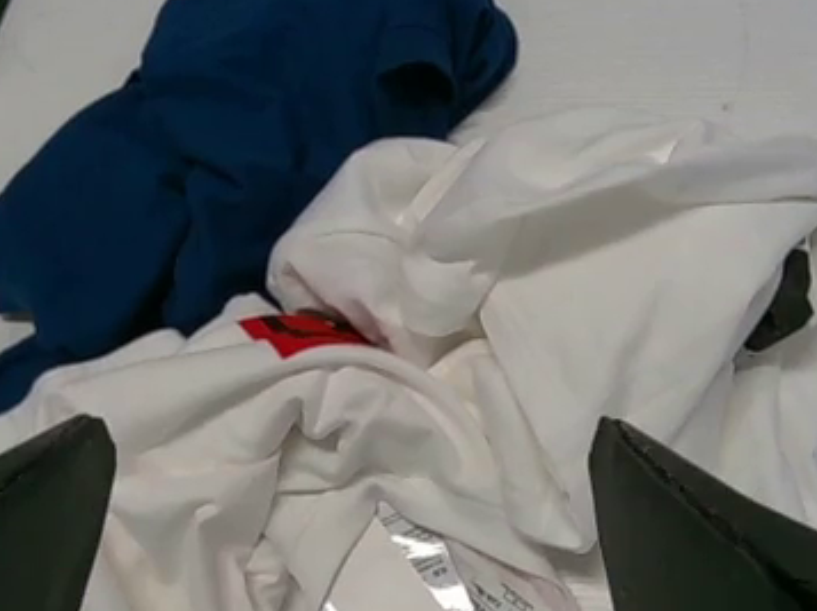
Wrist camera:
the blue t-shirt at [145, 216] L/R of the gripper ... left
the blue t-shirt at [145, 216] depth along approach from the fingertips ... 11 inches
